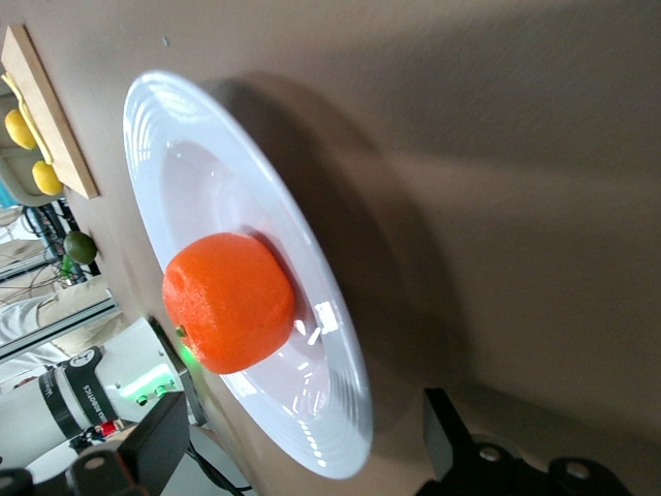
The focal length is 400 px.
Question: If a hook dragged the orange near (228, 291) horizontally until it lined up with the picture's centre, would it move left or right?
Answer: right

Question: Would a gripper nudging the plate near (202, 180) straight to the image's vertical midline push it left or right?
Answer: right

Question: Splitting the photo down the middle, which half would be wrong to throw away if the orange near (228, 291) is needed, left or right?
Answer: left

